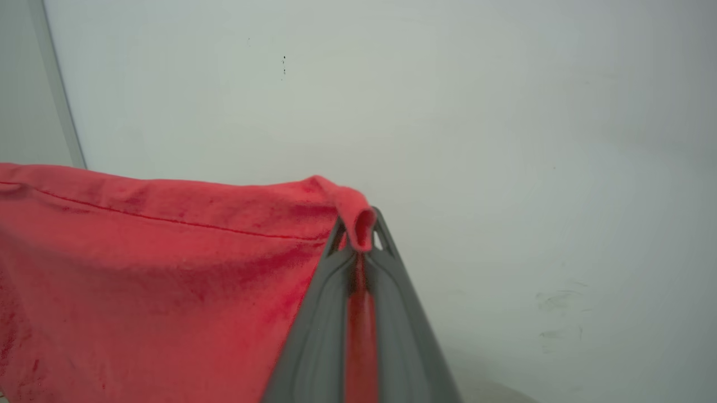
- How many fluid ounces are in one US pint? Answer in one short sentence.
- One US pint is 16 US fluid ounces.
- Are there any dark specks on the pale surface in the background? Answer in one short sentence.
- Yes, there are a few small dark specks on it.
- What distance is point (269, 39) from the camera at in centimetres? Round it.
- 56 cm
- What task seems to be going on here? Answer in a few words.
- Handling a piece of cloth
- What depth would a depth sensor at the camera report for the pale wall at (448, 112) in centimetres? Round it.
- 52 cm
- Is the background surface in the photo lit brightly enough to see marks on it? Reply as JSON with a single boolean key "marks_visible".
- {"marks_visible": true}
